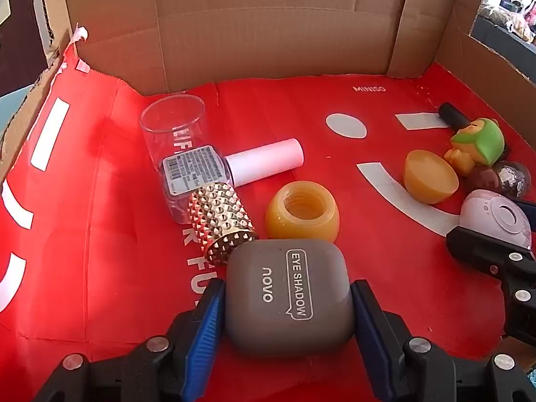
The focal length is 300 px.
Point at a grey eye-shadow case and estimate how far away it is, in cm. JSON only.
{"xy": [288, 295], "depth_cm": 10.5}
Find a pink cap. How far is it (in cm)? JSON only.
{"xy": [236, 166], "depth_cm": 15.0}
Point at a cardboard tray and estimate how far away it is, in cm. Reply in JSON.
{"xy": [241, 23], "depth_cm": 19.9}
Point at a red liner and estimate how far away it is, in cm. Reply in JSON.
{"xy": [96, 280], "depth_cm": 10.9}
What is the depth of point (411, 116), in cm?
24.1
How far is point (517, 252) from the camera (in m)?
0.11
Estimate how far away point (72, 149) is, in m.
0.14
